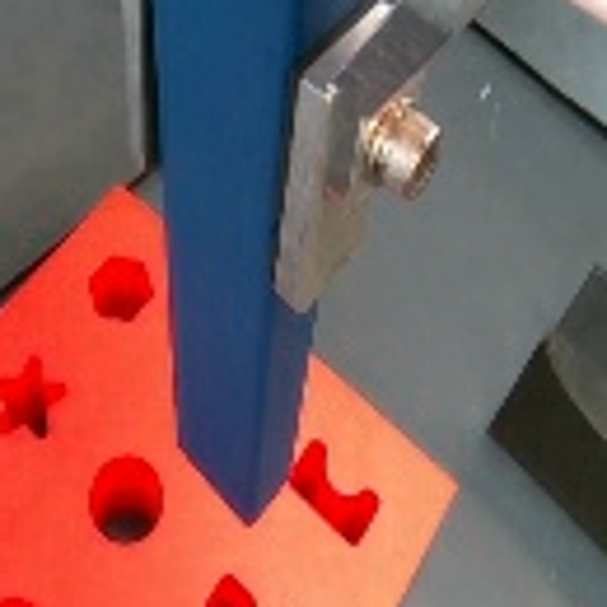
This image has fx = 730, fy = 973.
Which of the two, pixel <291, 315> or pixel <67, 599>, is further from the camera? Answer: Pixel <67, 599>.
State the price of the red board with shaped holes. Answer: Can't tell from the photo.
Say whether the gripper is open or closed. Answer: It appears to be closed on the blue bar, though only one metal finger is clearly visible.
Of the two, the blue bar at <231, 179> and pixel <63, 329>, which one is farther back? Answer: Pixel <63, 329>.
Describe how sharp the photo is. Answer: Slightly blurry and low-resolution.
how far is the blue bar at <231, 179> from pixel <63, 329> in real life
Answer in meters. Round it. Answer: 0.26 m.
